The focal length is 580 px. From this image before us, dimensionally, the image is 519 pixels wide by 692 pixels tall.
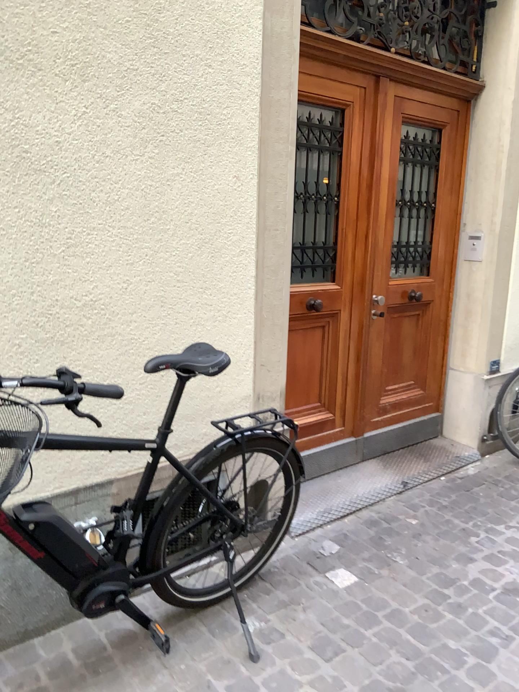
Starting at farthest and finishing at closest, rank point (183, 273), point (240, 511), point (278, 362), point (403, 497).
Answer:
1. point (403, 497)
2. point (278, 362)
3. point (240, 511)
4. point (183, 273)

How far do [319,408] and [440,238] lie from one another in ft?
4.37

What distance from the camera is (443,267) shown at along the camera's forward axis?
3629 mm

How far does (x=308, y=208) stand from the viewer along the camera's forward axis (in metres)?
2.90

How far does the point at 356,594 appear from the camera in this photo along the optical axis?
7.50ft

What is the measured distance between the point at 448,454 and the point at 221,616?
6.49ft

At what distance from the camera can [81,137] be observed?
71.2 inches

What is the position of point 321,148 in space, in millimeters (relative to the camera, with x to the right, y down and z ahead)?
(303, -968, 2875)

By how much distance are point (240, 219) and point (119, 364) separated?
0.73 m

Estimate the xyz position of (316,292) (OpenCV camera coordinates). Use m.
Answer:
(0.29, -0.27, 3.02)

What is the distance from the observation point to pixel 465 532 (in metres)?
2.78

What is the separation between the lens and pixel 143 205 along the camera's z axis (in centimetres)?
198

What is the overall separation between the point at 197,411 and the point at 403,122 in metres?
2.01

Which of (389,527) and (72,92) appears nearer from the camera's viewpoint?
(72,92)

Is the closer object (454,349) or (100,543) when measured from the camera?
(100,543)

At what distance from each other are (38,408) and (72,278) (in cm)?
70

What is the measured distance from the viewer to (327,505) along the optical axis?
9.46 ft

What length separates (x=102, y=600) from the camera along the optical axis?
5.84 feet

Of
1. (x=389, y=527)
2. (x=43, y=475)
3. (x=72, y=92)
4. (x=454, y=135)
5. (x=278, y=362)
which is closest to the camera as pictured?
(x=72, y=92)

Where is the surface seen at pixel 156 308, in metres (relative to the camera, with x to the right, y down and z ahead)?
(-0.37, -0.13, 2.09)

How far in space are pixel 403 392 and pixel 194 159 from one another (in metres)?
2.15

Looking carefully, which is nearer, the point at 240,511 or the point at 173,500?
the point at 173,500

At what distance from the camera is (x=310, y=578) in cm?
238
